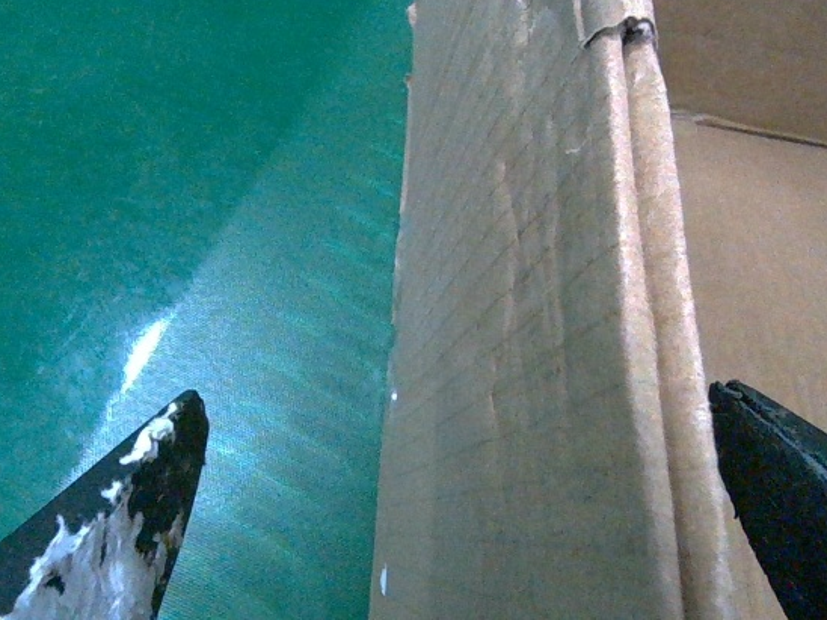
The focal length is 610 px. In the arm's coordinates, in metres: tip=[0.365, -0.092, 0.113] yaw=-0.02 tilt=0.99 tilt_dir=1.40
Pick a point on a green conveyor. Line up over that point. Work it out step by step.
Green conveyor: at (112, 124)
Going straight down, the gripper lands at: (353, 499)
Offset right in the image: about -0.116 m
Offset up in the image: about 0.166 m
Image right, in the arm's axes = (cos(yaw), sin(yaw)) = (cos(-0.02), sin(-0.02)) = (1.000, -0.020)
Image up, in the arm's axes = (-sin(yaw), cos(yaw)) = (0.020, 1.000)
Move = offset right * image right + offset up * image up = -0.116 * (1.000, -0.020) + 0.166 * (0.020, 1.000) = (-0.113, 0.168) m
Goal = tip + move = (0.365, -0.092) + (-0.113, 0.168) = (0.252, 0.076) m
Distance to move = sqrt((-0.113)^2 + 0.168^2) = 0.202 m
Lined up before moving (within 0.02 m)? 0.202 >= 0.02, so no
